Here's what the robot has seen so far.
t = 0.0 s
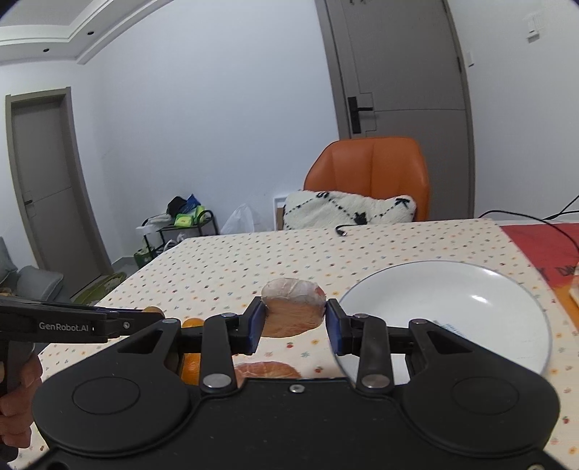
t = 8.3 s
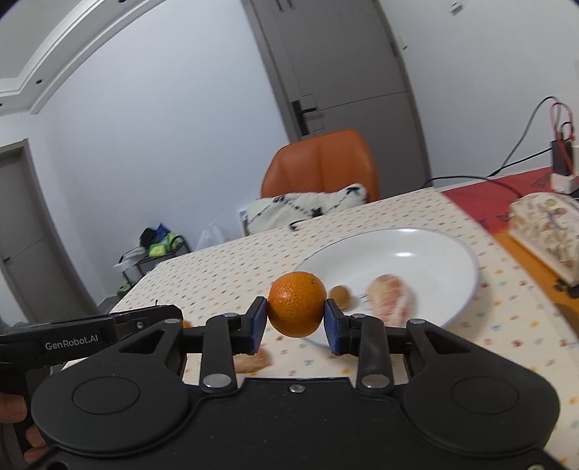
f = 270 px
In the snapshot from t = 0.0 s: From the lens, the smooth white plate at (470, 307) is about 23.3 centimeters away.
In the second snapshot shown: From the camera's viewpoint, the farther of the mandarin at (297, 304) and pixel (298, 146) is pixel (298, 146).
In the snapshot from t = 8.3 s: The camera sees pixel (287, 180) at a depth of 104.2 centimeters.
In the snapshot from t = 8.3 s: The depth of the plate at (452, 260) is 25.0 centimeters.
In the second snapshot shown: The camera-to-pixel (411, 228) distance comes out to 31.9 centimeters.
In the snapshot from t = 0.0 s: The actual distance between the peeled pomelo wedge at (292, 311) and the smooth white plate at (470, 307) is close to 21.6 centimeters.
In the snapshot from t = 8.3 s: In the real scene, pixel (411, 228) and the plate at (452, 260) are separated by 8.0 centimeters, point to point.
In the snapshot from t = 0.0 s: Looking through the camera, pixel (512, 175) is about 96.0 centimeters away.
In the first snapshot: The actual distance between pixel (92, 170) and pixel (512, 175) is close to 330.9 centimeters.
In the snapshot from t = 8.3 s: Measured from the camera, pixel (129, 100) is 157.5 centimeters away.
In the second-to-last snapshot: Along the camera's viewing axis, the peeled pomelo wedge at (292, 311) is 12.4 centimeters out.
